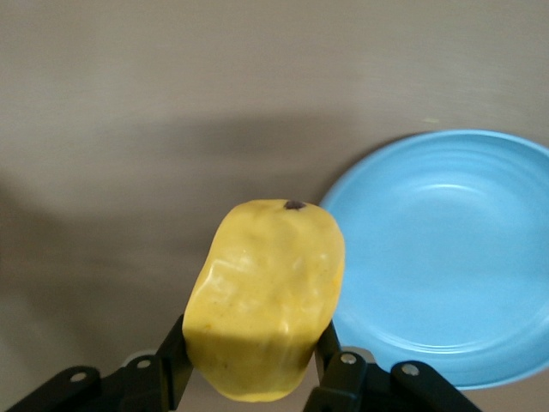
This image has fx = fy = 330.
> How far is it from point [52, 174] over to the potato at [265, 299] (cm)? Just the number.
28.1
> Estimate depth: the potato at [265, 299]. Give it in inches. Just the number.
4.8
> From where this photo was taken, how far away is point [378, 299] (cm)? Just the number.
26.3
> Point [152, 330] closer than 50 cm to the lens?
yes
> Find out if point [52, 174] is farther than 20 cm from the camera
yes
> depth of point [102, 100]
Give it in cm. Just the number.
27.6
